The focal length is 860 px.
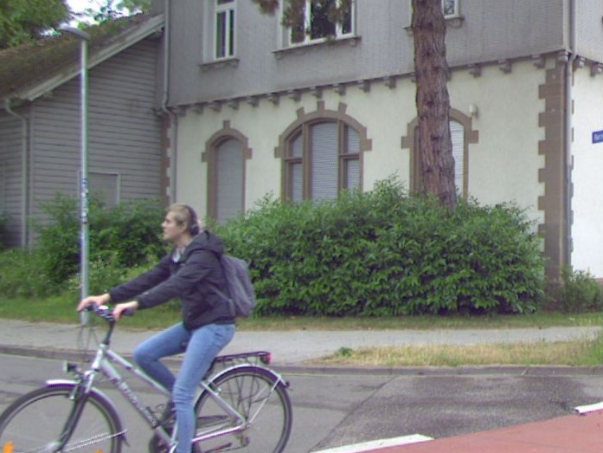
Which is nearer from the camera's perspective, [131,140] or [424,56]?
[424,56]

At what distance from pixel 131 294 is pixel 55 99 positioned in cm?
1903

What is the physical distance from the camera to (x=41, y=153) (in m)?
23.4

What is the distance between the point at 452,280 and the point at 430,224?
3.10 ft

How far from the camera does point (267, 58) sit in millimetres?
21759

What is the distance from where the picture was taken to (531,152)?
633 inches

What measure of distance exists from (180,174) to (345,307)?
1193cm

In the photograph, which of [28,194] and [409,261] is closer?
[409,261]

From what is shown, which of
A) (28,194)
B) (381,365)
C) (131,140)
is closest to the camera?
(381,365)

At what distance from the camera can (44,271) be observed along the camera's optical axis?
18.5 metres

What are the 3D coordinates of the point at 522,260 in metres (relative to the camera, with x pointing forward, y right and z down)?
(13.54, 3.54, 0.53)

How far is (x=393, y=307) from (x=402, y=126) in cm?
598

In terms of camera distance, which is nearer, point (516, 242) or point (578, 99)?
point (516, 242)

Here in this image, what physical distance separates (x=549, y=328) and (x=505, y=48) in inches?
242

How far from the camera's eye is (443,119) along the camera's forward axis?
14547 millimetres

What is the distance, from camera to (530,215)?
1608 cm

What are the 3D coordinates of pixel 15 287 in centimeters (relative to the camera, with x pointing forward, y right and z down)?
(1892, -553, 117)

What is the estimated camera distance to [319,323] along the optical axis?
13.3 metres

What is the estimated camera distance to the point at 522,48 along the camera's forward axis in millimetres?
16112

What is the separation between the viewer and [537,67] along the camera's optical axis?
52.5 feet

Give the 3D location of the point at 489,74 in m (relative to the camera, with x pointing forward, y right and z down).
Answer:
(16.85, 3.73, -2.94)

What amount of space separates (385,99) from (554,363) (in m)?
10.4

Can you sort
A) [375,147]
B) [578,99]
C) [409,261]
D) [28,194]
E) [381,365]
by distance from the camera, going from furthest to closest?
[28,194]
[375,147]
[578,99]
[409,261]
[381,365]
